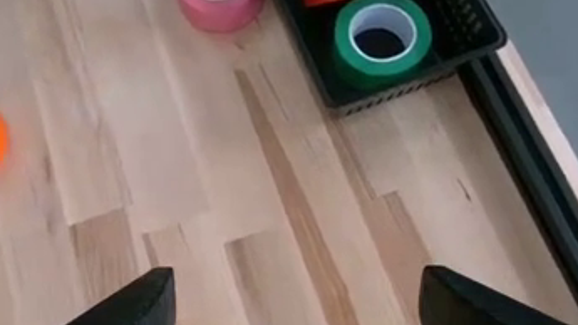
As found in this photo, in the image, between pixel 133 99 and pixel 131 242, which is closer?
pixel 131 242

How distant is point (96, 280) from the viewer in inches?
12.77

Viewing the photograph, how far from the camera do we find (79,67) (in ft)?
1.235

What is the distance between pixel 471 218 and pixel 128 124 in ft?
0.755

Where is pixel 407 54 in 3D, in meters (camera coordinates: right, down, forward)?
(0.074, -0.067, 0.349)

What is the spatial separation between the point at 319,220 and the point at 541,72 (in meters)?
1.172

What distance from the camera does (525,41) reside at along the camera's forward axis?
4.464 ft

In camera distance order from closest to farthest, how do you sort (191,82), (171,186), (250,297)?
(250,297) < (171,186) < (191,82)

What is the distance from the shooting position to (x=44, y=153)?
0.354 m

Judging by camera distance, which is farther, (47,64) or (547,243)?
(47,64)

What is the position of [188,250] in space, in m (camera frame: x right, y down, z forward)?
(-0.063, 0.055, 0.332)

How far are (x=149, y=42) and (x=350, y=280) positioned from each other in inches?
8.46

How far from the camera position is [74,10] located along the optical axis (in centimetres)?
39.3

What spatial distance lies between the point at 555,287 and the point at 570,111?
110.2cm

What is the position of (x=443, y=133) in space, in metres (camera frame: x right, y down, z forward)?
(0.099, -0.018, 0.360)

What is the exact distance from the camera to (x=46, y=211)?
0.340 m

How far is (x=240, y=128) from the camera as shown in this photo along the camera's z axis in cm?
36.1

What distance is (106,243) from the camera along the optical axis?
33.3cm

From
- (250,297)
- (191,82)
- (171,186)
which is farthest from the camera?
(191,82)

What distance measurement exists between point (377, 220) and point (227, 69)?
0.475 feet

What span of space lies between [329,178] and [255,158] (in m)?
0.049

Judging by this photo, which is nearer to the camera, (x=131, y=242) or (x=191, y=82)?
(x=131, y=242)

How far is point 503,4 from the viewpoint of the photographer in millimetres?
1397
